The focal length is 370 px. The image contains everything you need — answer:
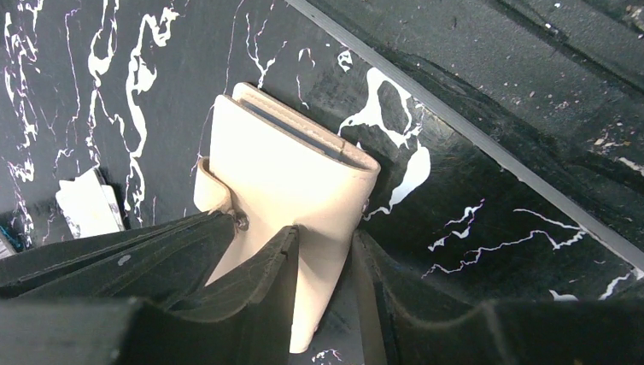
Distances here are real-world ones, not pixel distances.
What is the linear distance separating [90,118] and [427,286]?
0.827 ft

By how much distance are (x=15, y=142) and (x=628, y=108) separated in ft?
1.441

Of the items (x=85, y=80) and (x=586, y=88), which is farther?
(x=85, y=80)

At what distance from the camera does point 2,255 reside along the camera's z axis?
401 millimetres

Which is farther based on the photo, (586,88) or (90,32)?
(90,32)

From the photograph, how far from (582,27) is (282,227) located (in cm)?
11.3

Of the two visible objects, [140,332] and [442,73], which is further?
[442,73]

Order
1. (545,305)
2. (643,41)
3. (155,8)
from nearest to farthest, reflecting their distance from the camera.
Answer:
1. (545,305)
2. (643,41)
3. (155,8)

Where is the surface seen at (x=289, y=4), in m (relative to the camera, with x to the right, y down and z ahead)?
(-0.012, -0.067, 0.141)

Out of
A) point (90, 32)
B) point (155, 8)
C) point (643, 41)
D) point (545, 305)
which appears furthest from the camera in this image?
point (90, 32)

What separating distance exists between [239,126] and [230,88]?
2.9cm

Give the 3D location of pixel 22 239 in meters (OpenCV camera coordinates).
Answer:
(-0.335, 0.064, 0.414)

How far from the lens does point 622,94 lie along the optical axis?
105 millimetres

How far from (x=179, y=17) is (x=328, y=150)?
10.2cm

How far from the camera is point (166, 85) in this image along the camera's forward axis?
7.67 inches

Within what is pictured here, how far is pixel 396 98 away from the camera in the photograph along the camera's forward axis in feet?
0.415

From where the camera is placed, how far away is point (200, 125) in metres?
0.189

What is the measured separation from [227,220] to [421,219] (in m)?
0.081

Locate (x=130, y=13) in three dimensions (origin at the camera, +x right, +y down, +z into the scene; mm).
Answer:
(-100, -89, 196)

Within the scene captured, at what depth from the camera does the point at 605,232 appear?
108 mm

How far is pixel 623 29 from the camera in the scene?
9.2cm

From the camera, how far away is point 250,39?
156 mm

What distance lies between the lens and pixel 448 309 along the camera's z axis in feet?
0.231
